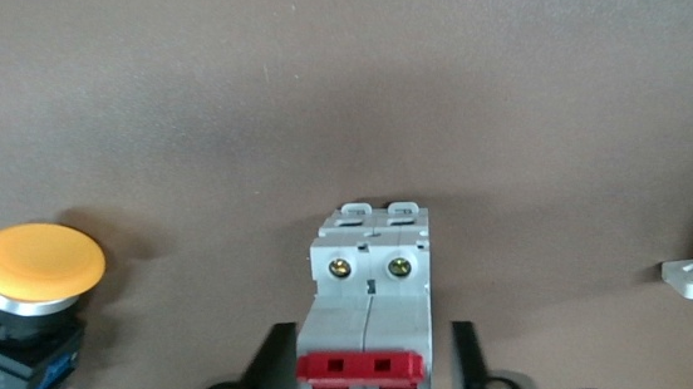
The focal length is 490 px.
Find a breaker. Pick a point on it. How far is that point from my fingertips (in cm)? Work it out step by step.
Where the fingertips would meet: pixel (372, 345), depth ≈ 16.4 cm
Breaker: pixel (370, 329), depth ≈ 13.0 cm
Ahead = object depth - fingertip depth = 13.0 - 16.4 = -3.4 cm
Right of the fingertips ≈ 0.2 cm
Down from the fingertips ≈ -1.7 cm
Distance = √(ahead² + right² + down²) = √((-3.4)² + 0.2² + (-1.7)²) = 3.8 cm
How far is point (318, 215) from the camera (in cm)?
18.5
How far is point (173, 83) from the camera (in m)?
0.17
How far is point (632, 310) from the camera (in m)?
0.19
